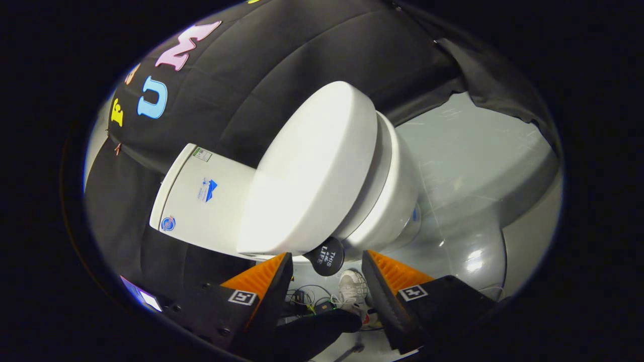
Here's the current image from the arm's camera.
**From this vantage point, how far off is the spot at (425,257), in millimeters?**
Approx. 330 mm.

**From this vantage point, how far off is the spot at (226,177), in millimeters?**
Approx. 449 mm.

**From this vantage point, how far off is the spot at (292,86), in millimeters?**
Approx. 478 mm.

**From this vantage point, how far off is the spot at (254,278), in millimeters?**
Approx. 89 mm.

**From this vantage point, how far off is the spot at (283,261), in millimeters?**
Approx. 118 mm.

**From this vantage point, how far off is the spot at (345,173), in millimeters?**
Approx. 117 mm.

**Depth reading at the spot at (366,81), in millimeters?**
Approx. 454 mm.

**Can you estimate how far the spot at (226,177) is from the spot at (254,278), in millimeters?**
Approx. 460 mm.

